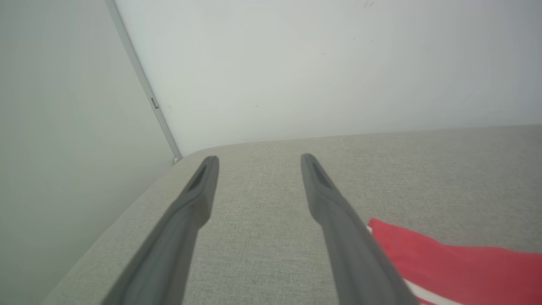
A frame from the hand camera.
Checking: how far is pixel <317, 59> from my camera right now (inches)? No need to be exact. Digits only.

22

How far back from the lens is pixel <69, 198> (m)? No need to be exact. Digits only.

0.47

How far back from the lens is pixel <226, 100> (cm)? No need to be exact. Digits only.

67

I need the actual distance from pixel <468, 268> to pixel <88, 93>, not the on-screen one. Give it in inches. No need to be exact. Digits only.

30

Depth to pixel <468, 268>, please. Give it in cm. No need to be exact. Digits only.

17

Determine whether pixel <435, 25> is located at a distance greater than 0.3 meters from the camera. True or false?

True

